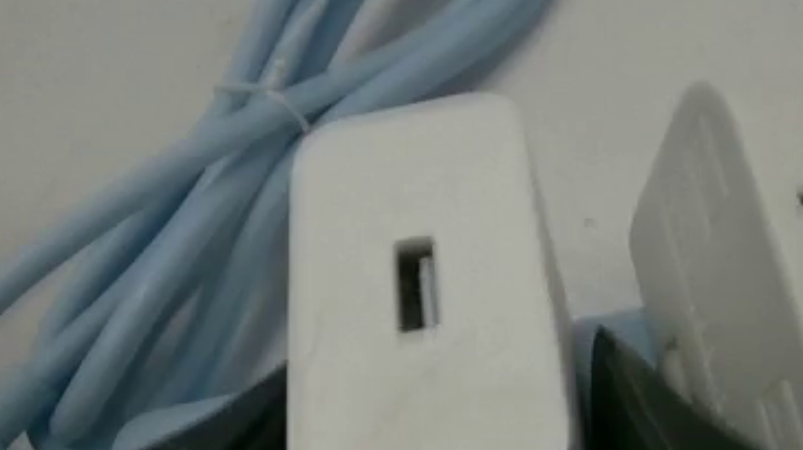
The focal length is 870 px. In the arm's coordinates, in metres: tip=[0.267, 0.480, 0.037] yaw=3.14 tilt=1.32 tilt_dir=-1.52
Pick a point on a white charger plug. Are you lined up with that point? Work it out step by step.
White charger plug: at (431, 400)
Where the gripper would land, going straight down: (465, 365)
Error right in the image ≈ 0.010 m (measured in the arm's xy plane; from this camera angle, the point appears left of the landing spot)
Error up in the image ≈ -0.022 m
Image right, in the arm's axes = (cos(yaw), sin(yaw)) = (cos(3.14), sin(3.14)) = (-1.000, 0.002)
Image up, in the arm's axes = (-sin(yaw), cos(yaw)) = (-0.002, -1.000)
Move = error right × image right + error up × image up = 0.010 × (-1.000, 0.002) + (-0.022) × (-0.002, -1.000) = (-0.010, 0.022) m
New position = tip + move = (0.267, 0.480) + (-0.010, 0.022) = (0.257, 0.502) m
Distance to move = √((-0.010)² + 0.022²) = 0.024 m
Lined up (within 0.02 m)? 0.024 ≥ 0.02, so no
